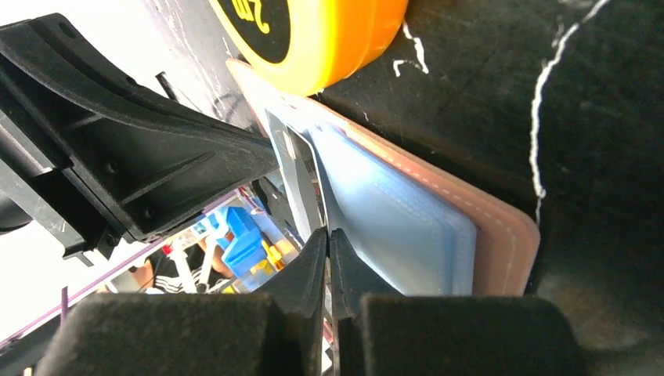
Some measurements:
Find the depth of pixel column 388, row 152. about 8.8cm
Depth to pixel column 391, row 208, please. about 9.6cm
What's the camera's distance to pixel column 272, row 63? about 7.2cm
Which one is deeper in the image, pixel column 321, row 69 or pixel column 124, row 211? pixel column 124, row 211
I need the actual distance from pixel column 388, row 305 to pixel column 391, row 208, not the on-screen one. about 6.4cm
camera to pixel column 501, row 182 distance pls about 6.7cm
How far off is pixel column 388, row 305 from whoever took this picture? about 3.3cm
